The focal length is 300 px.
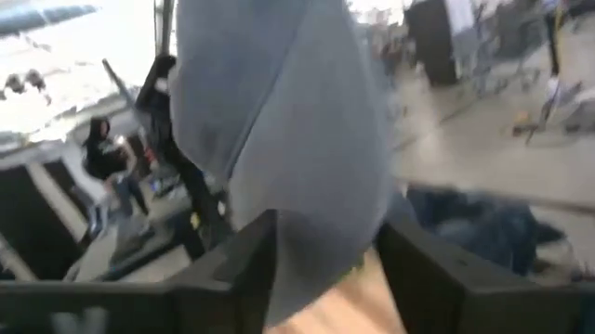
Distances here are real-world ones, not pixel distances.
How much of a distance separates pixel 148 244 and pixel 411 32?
16.668 feet

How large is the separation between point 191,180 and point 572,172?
281.9cm

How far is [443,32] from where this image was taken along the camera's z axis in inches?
182.44

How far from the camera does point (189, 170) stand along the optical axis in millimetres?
619

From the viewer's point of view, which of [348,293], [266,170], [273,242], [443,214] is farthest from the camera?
[348,293]

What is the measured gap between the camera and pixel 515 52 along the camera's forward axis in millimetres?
4128

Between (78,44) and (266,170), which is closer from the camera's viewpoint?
(266,170)

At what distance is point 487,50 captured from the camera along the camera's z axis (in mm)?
4338

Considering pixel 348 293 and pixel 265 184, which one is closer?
pixel 265 184

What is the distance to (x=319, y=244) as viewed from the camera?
0.103m

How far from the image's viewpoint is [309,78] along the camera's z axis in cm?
9.7

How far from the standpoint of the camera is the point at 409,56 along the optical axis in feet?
16.432

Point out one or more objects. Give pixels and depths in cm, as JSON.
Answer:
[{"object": "grey cloth", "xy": [297, 159], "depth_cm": 10.4}]

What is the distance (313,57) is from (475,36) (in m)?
5.333

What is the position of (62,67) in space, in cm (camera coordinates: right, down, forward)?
(-320.8, -138.2, 403.0)

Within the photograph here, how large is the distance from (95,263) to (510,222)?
1.479 meters

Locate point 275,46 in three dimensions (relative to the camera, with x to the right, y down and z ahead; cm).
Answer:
(-0.9, -4.3, 10.5)

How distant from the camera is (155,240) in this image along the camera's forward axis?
127.3 centimetres
